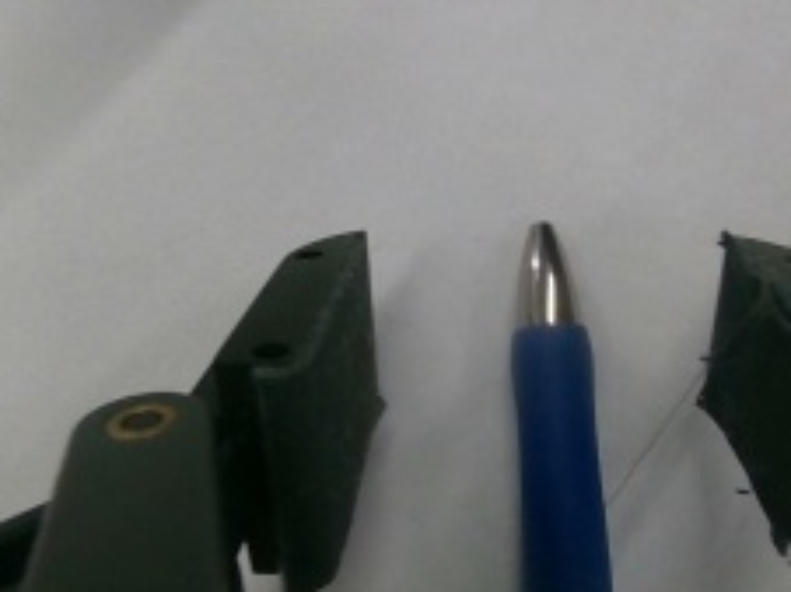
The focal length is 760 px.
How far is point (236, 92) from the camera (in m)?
0.120
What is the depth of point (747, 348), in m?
0.092
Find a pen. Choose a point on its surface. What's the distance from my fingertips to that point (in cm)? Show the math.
Where the fingertips would meet: at (527, 335), depth: about 10.8 cm
Pen: at (568, 565), depth: about 10.0 cm
Forward = object depth - fingertip depth = 10.0 - 10.8 = -0.8 cm
Right of the fingertips: about 0.5 cm
Down from the fingertips: about 3.1 cm
Straight-line distance = sqrt(forward^2 + right^2 + down^2) = sqrt((-0.8)^2 + 0.5^2 + 3.1^2) = 3.2 cm
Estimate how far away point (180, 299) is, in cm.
11.4
